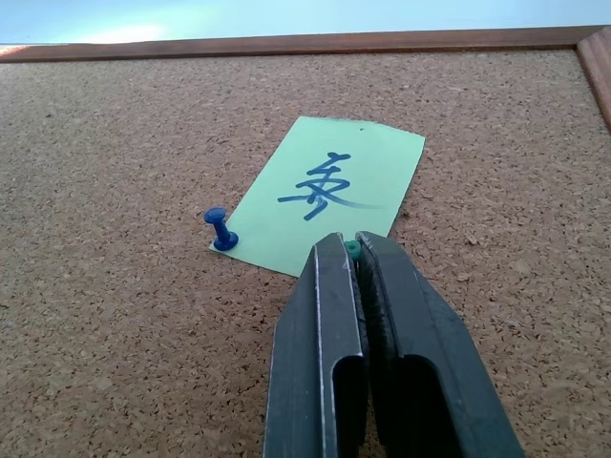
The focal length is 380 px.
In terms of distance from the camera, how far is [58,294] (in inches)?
4.60

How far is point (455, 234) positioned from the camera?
0.112m

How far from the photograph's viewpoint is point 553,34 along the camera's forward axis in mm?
171

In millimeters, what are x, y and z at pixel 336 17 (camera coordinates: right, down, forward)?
(23, -136, 238)

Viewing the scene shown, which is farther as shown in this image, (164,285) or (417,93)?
(417,93)

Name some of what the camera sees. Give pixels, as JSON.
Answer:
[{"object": "green pin", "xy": [352, 250]}]

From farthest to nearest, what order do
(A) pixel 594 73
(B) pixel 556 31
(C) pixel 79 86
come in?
1. (C) pixel 79 86
2. (B) pixel 556 31
3. (A) pixel 594 73

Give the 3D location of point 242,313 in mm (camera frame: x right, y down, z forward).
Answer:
(-16, 23, 104)

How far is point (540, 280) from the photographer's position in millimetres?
99

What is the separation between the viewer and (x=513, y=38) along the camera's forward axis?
175 mm

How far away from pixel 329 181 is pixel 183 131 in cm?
7.5

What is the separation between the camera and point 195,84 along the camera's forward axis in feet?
0.624

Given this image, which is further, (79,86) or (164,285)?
(79,86)

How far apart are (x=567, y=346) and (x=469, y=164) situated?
0.065m

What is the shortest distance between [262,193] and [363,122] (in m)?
0.052

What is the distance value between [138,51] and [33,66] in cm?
7.4

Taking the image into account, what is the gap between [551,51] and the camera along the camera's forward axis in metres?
0.169

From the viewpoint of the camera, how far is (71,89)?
0.677 feet
